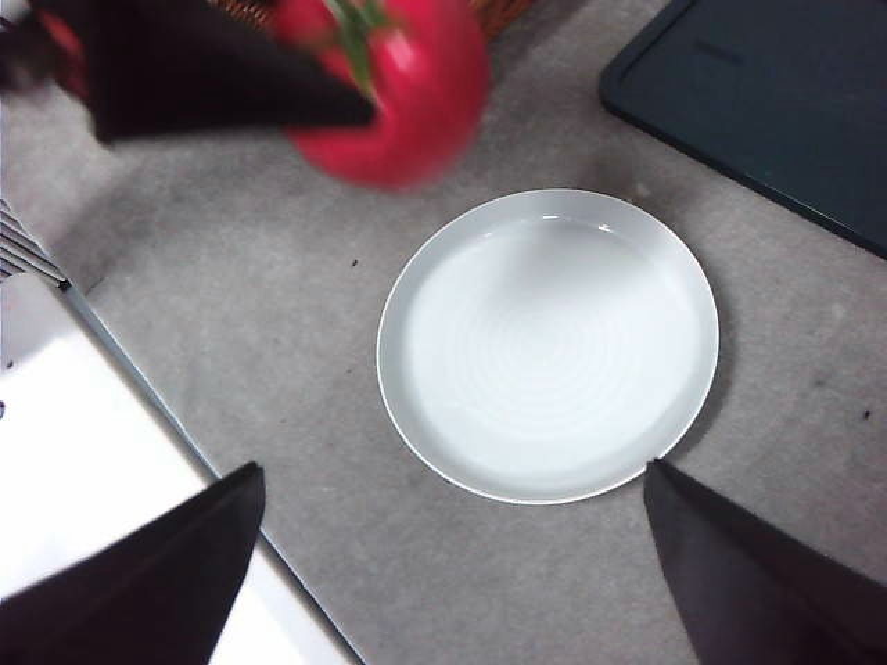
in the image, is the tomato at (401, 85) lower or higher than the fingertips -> Higher
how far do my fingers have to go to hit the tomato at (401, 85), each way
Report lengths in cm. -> Left by 1.7 cm, up by 7.3 cm and forward by 9.6 cm
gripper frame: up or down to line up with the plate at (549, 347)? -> Down
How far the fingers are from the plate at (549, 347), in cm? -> About 23.5 cm
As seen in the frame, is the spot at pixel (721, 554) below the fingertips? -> Yes
